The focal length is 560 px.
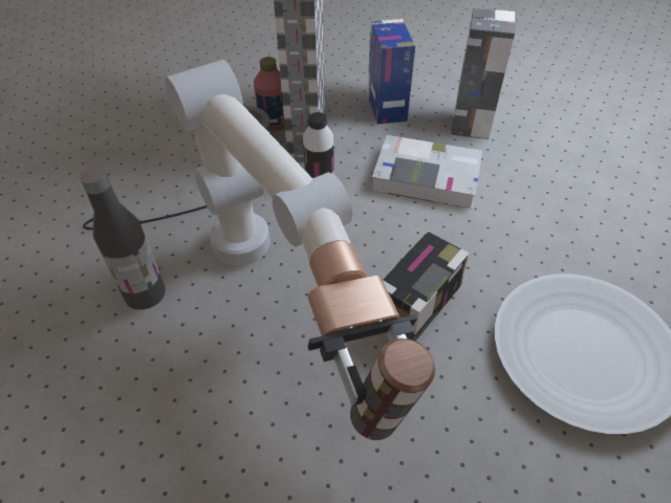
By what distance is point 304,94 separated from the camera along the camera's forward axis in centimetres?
91.1

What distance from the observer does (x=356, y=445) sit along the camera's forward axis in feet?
2.21

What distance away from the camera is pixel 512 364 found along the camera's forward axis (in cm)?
72.5

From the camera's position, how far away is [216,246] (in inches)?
33.13

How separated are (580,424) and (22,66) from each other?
1.30 m

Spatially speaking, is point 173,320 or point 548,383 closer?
point 548,383

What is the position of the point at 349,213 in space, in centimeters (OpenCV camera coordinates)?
(1.7, -4.6, 67.2)

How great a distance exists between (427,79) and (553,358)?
27.10 inches

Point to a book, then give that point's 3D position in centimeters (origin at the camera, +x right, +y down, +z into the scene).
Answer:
(428, 171), at (15.8, -13.7, 95.1)

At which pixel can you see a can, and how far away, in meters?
(392, 388), 0.493 meters

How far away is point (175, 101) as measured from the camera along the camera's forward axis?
2.272 feet

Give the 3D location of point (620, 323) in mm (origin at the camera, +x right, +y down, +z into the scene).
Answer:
(397, 100, 778)

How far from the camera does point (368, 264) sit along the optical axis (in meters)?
0.86

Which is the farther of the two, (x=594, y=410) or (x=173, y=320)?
(x=173, y=320)

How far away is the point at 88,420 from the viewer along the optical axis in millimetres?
696

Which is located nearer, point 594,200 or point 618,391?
point 618,391

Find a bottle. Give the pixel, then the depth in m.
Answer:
(269, 92), 1.013 m

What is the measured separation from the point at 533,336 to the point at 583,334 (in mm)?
70

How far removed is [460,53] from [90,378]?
1010mm

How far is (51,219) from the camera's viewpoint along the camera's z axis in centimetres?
92.7
